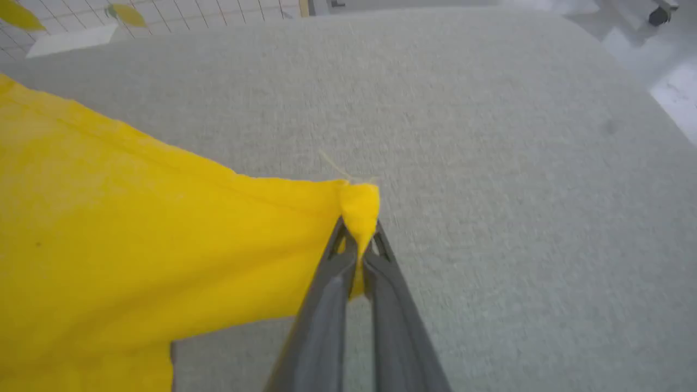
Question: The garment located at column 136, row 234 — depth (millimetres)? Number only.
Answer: 144

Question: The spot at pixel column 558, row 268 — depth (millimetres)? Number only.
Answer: 140

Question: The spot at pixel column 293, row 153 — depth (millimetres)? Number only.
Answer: 167

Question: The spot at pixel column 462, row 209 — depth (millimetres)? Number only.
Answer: 151

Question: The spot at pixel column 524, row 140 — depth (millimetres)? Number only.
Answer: 179

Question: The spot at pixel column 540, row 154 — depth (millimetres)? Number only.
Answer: 175

